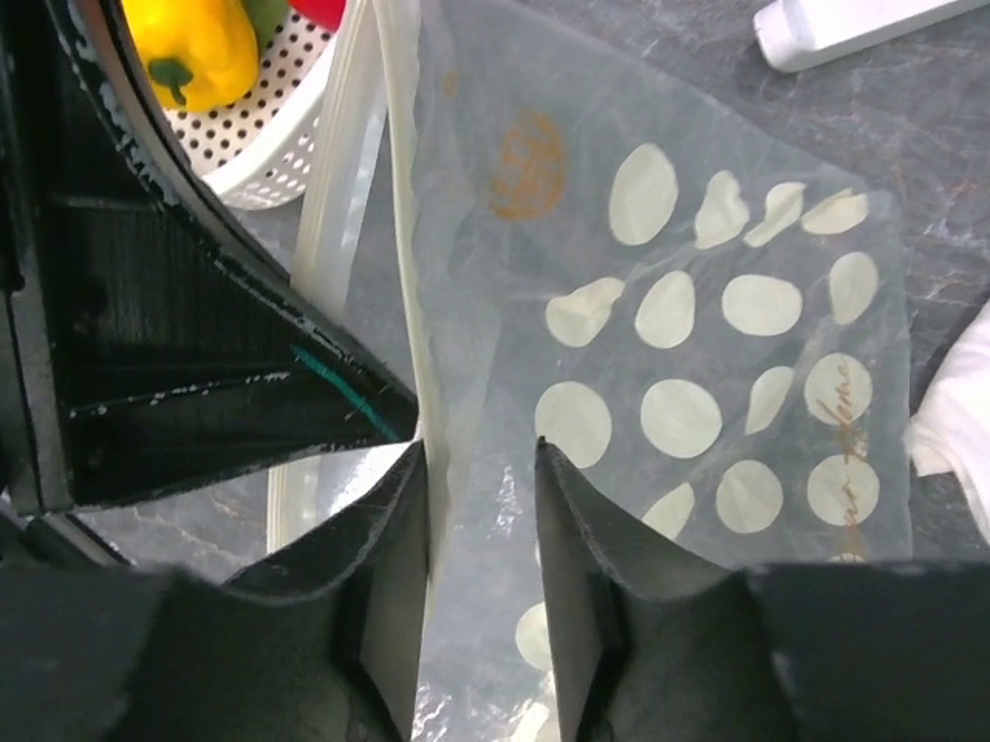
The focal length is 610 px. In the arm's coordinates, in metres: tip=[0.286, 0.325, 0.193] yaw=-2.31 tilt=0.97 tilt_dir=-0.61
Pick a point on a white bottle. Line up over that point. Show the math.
White bottle: at (802, 34)
Going straight down, the gripper lands at: (546, 442)
Gap right in the picture ≈ 0.127 m
Gap up in the picture ≈ 0.194 m
Picture right, in the arm's axes = (cos(yaw), sin(yaw)) = (cos(-2.31), sin(-2.31)) = (-0.674, -0.739)
Picture up, in the arm's axes = (-sin(yaw), cos(yaw)) = (0.739, -0.674)
Move = gap right · picture right + gap up · picture up = 0.127 · (-0.674, -0.739) + 0.194 · (0.739, -0.674) = (0.058, -0.225) m
New position = tip + move = (0.286, 0.325) + (0.058, -0.225) = (0.344, 0.100) m
Distance to move = √(0.058² + (-0.225)²) = 0.232 m
Lined up to begin with (within 0.02 m)? 0.232 ≥ 0.02, so no
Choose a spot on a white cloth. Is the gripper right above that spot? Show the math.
White cloth: at (950, 425)
Going straight down, the gripper lands at: (546, 442)
Gap right in the picture ≈ 0.188 m
Gap up in the picture ≈ 0.008 m
Picture right, in the arm's axes = (cos(yaw), sin(yaw)) = (cos(-2.31), sin(-2.31)) = (-0.674, -0.739)
Picture up, in the arm's axes = (-sin(yaw), cos(yaw)) = (0.739, -0.674)
Move = gap right · picture right + gap up · picture up = 0.188 · (-0.674, -0.739) + 0.008 · (0.739, -0.674) = (-0.121, -0.144) m
New position = tip + move = (0.286, 0.325) + (-0.121, -0.144) = (0.165, 0.181) m
Distance to move = √((-0.121)² + (-0.144)²) = 0.188 m
Lined up (within 0.02 m)? 0.188 ≥ 0.02, so no
